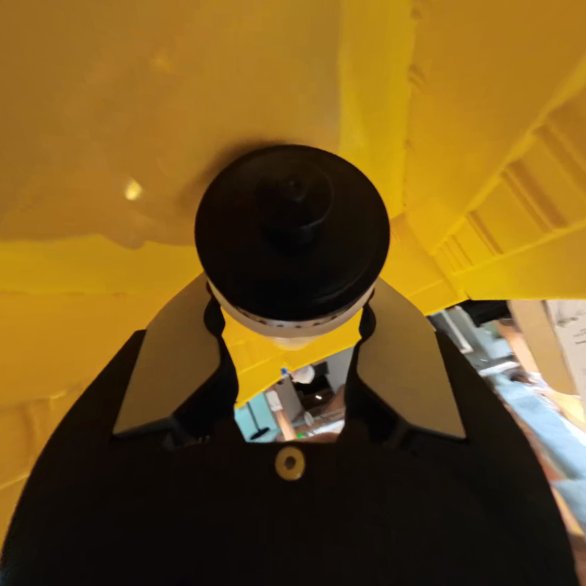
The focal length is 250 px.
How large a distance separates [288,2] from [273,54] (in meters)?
0.011

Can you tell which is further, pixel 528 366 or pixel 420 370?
pixel 528 366

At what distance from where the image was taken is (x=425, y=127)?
10.7 centimetres

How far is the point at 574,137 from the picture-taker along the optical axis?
5.5 cm

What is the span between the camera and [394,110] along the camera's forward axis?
10.7cm

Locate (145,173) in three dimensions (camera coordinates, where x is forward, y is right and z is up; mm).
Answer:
(86, -52, 42)

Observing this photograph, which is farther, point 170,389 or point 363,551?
point 170,389

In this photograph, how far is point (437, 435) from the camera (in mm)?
58

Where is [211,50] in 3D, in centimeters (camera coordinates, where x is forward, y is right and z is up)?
(6.2, -2.1, 6.1)

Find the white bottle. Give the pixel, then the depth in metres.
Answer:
(285,320), 0.078 metres

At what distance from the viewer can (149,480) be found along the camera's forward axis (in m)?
0.046

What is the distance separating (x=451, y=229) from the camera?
5.95 inches

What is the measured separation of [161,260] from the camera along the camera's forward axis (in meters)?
0.140

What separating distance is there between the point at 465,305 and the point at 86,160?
177.7cm

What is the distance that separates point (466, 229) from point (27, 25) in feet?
0.553

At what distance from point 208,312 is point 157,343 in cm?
2.1

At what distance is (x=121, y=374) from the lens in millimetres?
70

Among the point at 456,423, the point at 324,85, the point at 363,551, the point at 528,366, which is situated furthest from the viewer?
the point at 528,366
